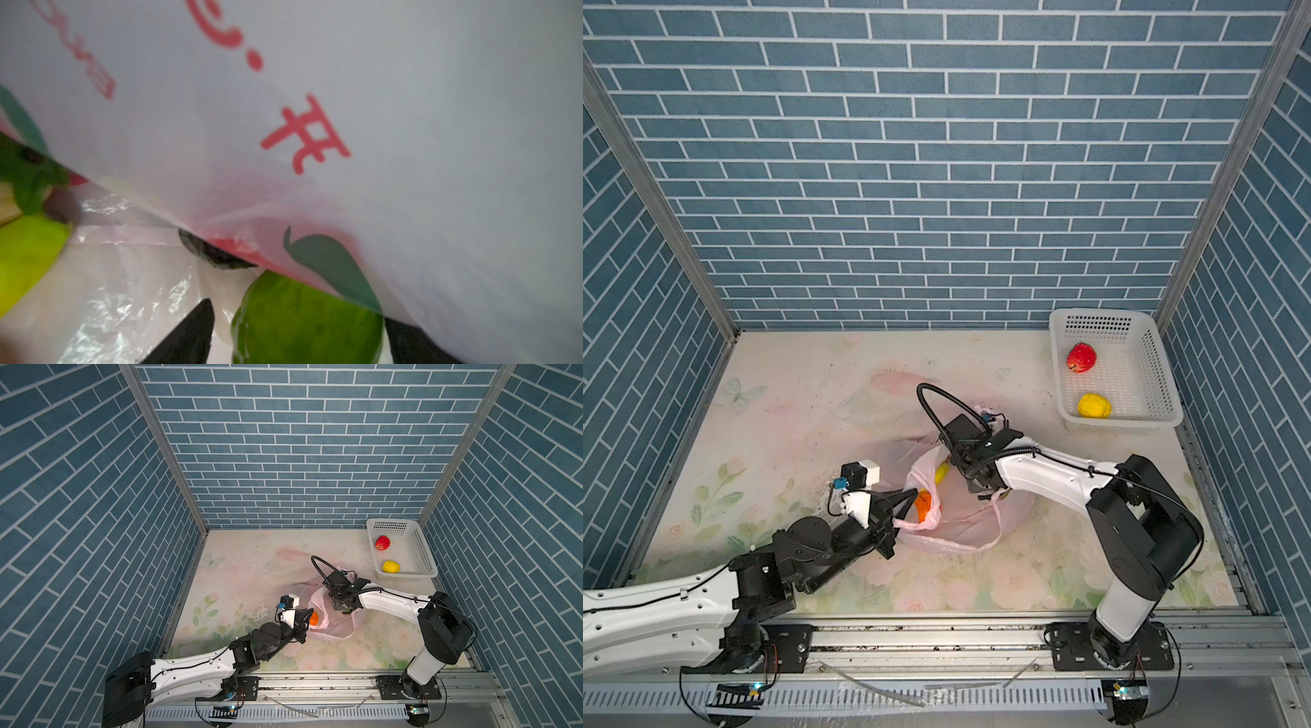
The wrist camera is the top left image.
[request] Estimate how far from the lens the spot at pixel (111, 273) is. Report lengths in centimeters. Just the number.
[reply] 12.0
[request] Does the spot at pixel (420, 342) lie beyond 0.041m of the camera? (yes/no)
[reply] Yes
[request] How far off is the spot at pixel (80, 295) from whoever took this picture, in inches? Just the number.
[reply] 4.6
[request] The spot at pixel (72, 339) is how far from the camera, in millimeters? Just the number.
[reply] 115
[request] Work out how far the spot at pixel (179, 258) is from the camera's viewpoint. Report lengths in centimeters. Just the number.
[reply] 12.9
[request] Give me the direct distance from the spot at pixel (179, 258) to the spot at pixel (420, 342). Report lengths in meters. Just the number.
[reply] 0.129
